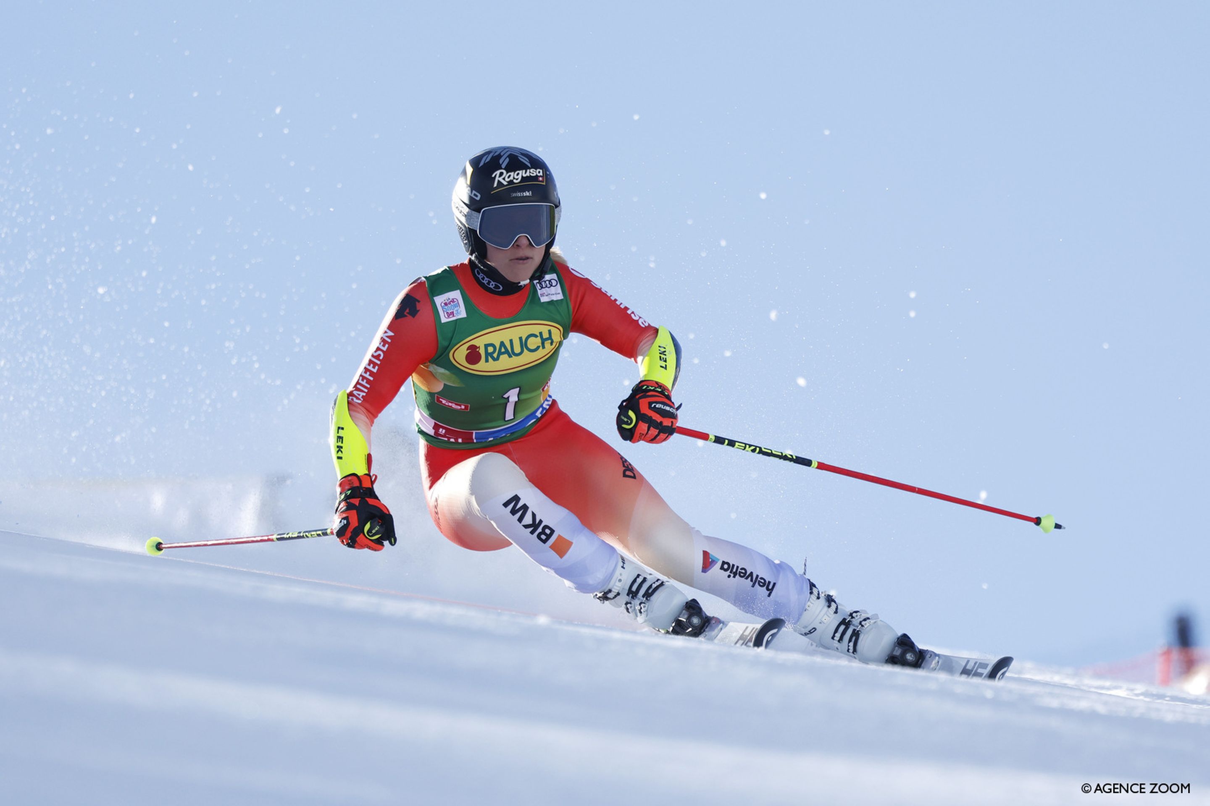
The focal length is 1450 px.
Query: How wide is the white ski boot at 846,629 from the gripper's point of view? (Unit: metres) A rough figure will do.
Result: 0.1 m
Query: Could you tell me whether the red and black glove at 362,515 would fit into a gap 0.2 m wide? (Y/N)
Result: Y
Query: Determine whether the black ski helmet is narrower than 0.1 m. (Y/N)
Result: N
